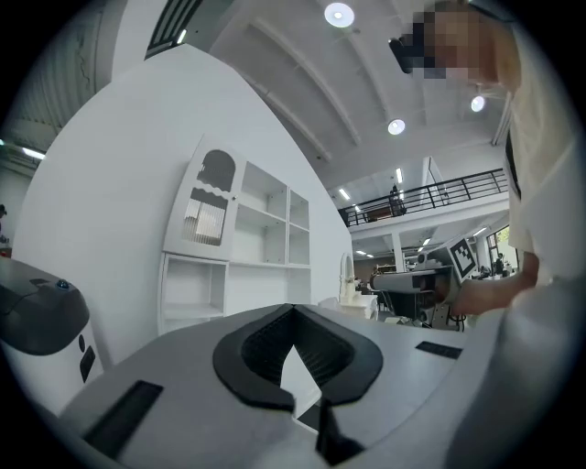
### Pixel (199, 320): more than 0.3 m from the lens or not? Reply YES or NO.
YES

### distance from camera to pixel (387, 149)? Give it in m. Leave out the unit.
4.33

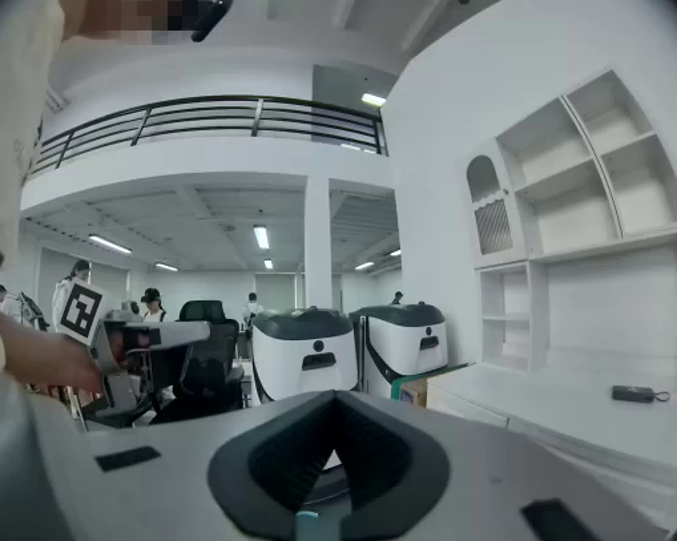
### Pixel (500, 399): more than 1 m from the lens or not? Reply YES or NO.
NO

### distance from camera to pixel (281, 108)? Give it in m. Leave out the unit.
2.24

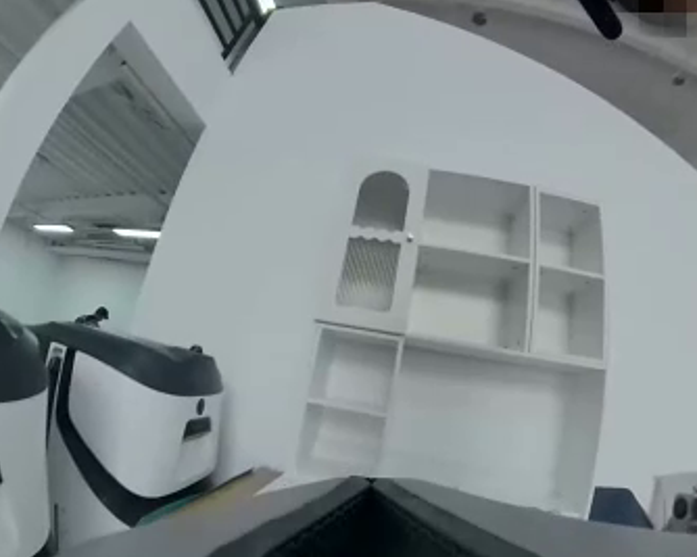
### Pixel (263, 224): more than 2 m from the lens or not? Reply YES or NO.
NO

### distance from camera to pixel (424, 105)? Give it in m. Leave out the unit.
1.62

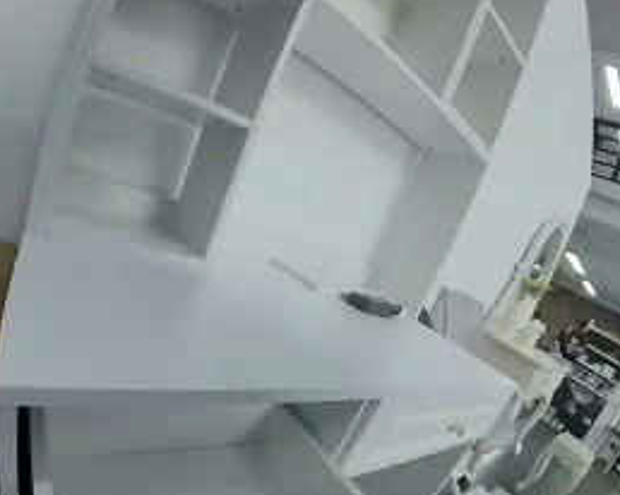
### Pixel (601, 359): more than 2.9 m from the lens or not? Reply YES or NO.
YES

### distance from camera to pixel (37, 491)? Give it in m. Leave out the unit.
0.20

